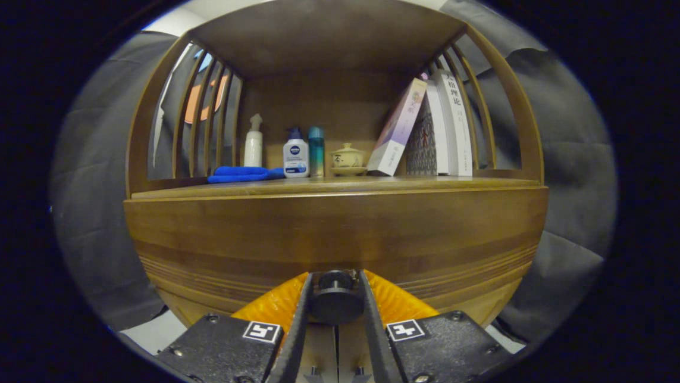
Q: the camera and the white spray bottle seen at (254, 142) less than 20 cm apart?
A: no
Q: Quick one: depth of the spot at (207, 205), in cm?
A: ~12.7 cm
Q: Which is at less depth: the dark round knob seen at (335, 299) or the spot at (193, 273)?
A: the dark round knob seen at (335, 299)
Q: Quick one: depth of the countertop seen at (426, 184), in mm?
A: ~134 mm
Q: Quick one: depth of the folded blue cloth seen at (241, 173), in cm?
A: ~33.1 cm
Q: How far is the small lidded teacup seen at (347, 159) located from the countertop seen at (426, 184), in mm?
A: ~276 mm
